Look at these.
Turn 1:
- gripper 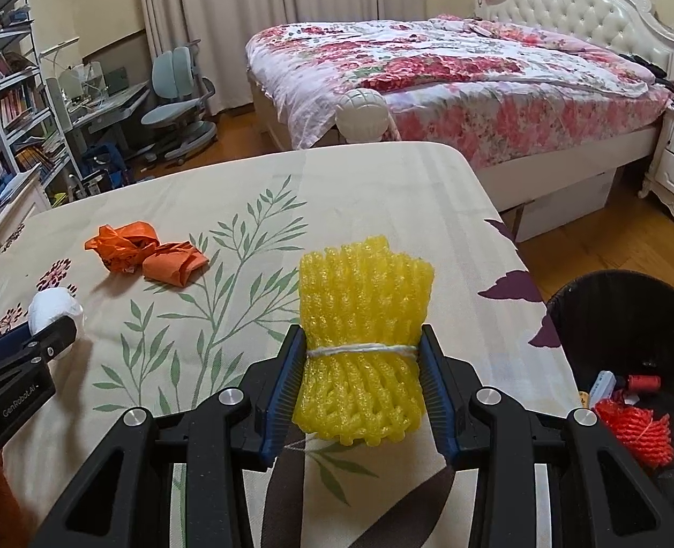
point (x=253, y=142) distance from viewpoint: 80.9 inches
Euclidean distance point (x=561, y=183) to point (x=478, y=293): 38.9 inches
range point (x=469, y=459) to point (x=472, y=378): 1.0 inches
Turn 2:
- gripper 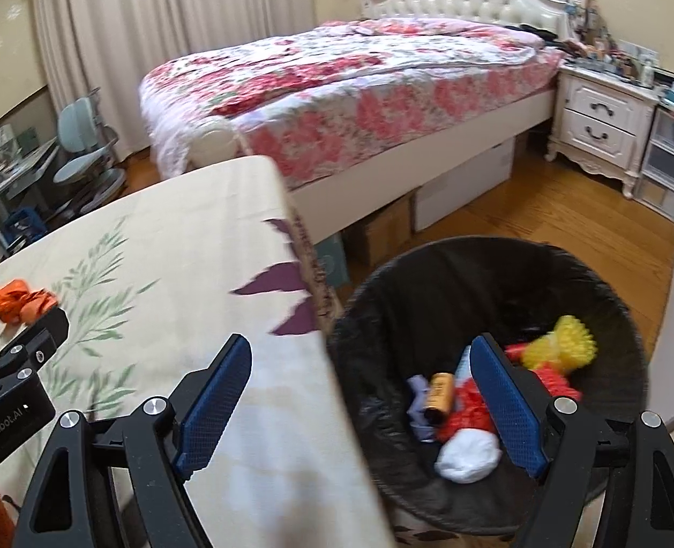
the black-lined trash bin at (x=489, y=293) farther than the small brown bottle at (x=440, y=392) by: 1.7 inches
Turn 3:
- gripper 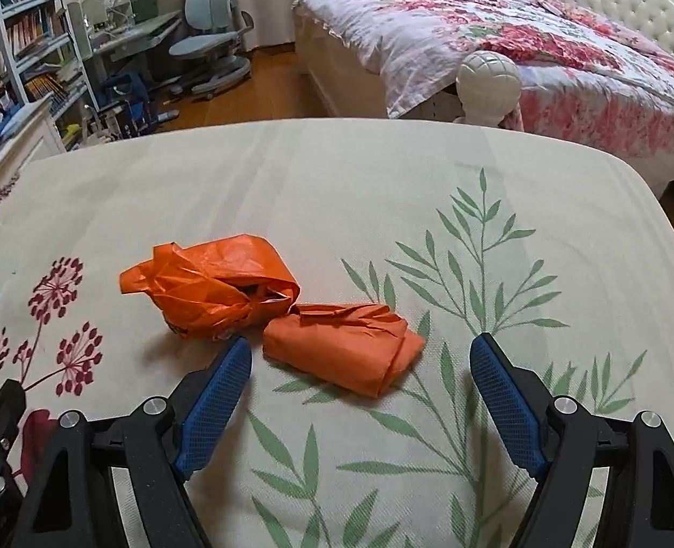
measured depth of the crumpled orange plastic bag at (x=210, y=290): 4.3 inches
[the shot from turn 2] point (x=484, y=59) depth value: 34.6 inches
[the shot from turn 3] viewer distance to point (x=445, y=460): 4.0 inches
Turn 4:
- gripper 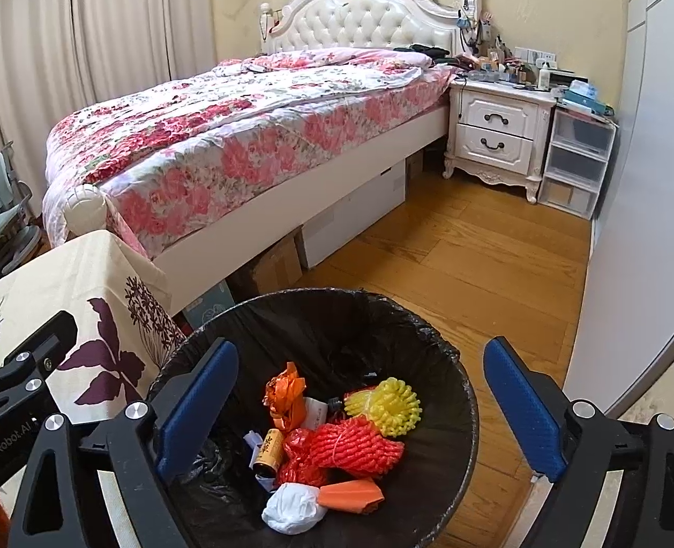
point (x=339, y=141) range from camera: 39.1 inches
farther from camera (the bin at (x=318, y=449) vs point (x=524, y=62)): point (x=524, y=62)
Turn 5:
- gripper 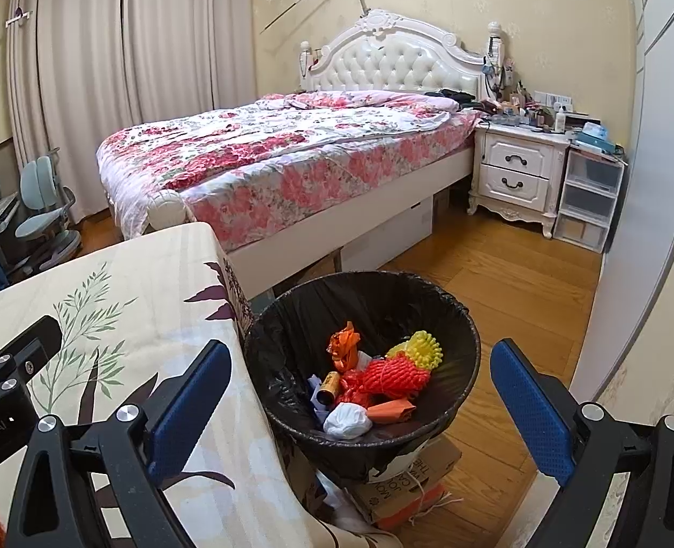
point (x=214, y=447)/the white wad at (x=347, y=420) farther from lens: the white wad at (x=347, y=420)
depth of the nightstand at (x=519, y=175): 59.7 inches
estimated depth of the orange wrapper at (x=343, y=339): 17.4 inches
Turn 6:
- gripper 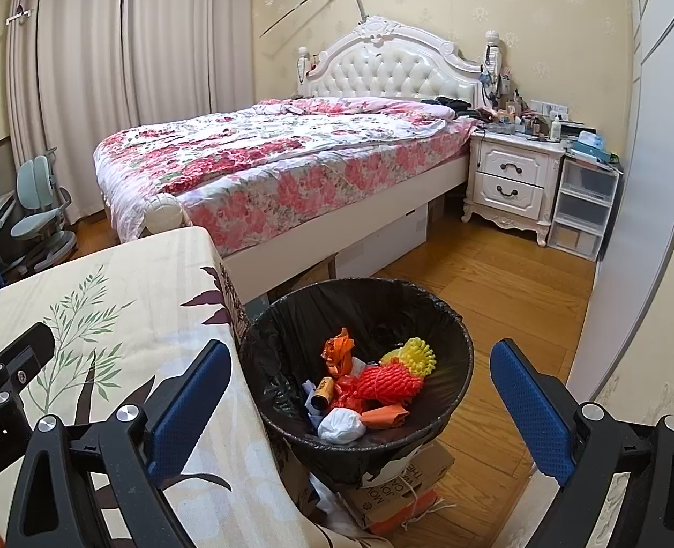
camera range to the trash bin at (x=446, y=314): 16.0 inches
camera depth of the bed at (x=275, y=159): 36.2 inches
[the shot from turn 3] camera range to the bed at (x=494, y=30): 16.1 inches
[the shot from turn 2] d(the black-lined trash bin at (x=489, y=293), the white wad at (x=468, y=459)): 7.1 inches
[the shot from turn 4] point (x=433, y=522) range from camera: 6.4 inches
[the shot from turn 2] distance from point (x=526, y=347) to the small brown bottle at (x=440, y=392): 4.1 inches
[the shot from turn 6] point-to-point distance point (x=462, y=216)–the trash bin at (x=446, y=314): 67.1 inches
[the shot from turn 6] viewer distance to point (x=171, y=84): 94.2 inches
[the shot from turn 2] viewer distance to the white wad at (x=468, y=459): 8.8 inches
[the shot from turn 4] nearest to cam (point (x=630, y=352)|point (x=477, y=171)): point (x=630, y=352)
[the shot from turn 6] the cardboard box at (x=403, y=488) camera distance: 17.7 inches
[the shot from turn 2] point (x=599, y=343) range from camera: 9.3 inches
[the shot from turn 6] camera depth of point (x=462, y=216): 76.1 inches
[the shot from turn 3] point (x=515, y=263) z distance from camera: 5.9 inches
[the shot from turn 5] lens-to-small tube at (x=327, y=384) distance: 16.3 inches
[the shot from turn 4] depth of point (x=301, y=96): 34.4 inches
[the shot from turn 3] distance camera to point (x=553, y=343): 4.8 inches
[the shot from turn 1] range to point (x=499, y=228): 9.2 inches
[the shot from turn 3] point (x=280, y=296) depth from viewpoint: 5.0 inches
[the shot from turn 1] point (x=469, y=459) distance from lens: 2.4 inches
